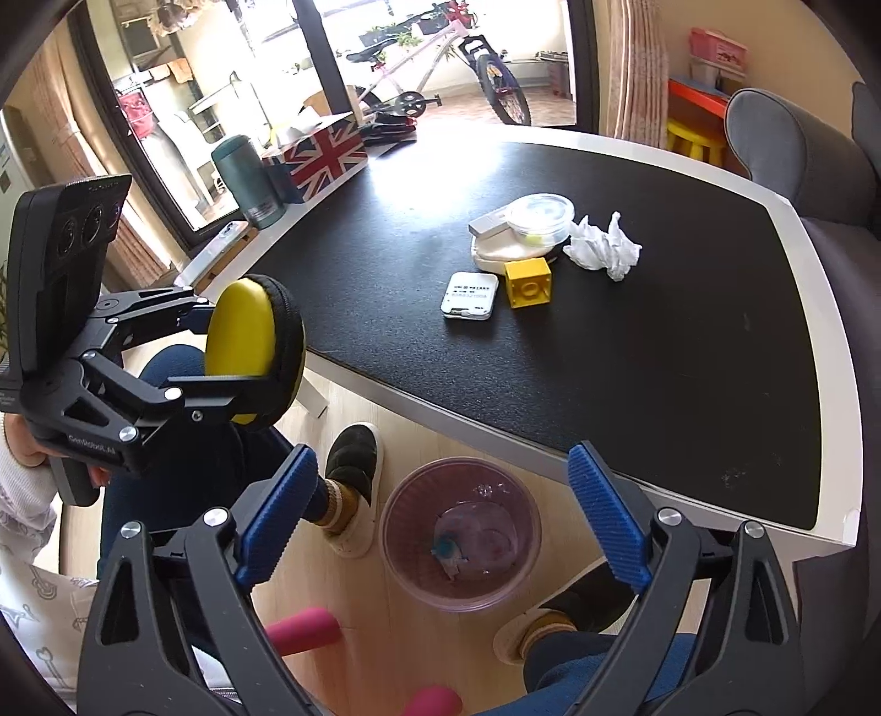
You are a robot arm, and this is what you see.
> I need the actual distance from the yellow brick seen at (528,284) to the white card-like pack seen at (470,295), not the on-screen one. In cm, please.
4.7 centimetres
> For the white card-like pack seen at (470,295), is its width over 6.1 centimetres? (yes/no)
No
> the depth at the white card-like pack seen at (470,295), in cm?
26.2 centimetres
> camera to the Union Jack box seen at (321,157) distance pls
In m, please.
0.453 metres
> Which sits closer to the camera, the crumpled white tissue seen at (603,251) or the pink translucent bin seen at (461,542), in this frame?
The crumpled white tissue
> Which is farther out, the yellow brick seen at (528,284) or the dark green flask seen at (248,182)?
The dark green flask
